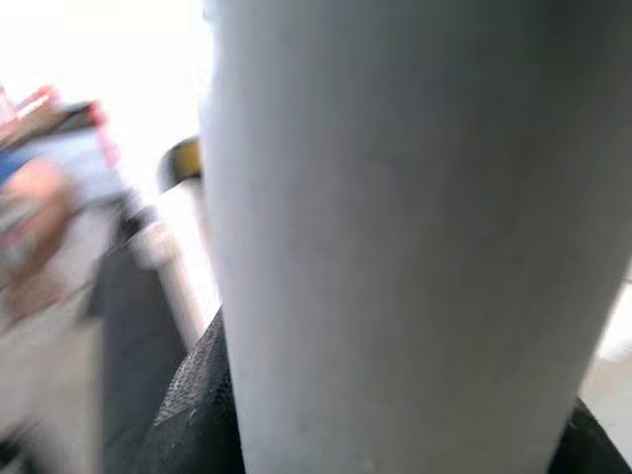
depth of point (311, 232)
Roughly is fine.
0.05 meters
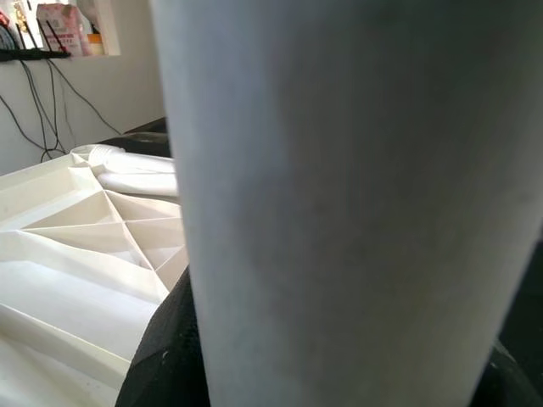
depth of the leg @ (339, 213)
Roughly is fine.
0.05 meters
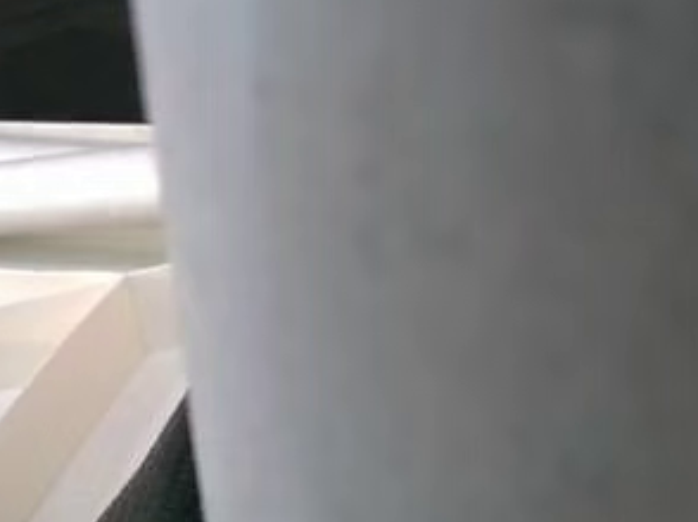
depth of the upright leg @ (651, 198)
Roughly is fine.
0.05 meters
